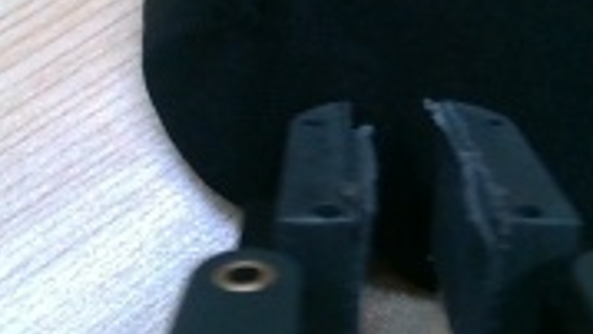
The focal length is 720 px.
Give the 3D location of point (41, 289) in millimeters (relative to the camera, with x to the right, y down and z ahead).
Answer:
(-37, 18, 108)

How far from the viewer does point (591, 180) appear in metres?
0.097

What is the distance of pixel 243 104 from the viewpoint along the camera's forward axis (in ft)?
0.328

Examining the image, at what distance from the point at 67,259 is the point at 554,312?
7.1 cm

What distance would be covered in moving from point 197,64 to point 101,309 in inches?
1.51

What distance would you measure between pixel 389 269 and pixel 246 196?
0.021 metres

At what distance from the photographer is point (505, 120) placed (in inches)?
3.59

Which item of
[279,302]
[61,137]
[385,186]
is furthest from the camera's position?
[61,137]

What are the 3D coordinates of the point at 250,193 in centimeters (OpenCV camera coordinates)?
(-0.6, 0.3, 9.8)

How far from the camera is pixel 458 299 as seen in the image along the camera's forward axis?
0.083 meters

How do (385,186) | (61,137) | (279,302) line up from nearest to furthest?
(279,302) → (385,186) → (61,137)

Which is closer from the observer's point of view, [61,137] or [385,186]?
[385,186]

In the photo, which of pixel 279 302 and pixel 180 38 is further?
pixel 180 38

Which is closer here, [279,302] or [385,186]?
[279,302]

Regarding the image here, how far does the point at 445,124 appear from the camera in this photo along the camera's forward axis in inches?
3.60

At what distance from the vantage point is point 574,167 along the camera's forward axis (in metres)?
0.097

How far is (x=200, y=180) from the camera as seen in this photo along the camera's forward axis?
0.105m

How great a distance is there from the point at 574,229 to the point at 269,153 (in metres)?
0.042

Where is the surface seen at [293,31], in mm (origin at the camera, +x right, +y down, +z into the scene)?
(0, -20, 103)

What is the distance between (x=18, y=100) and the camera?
12.1cm

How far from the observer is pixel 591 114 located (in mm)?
100

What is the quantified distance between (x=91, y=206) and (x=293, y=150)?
0.042m

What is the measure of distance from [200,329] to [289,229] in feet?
0.047
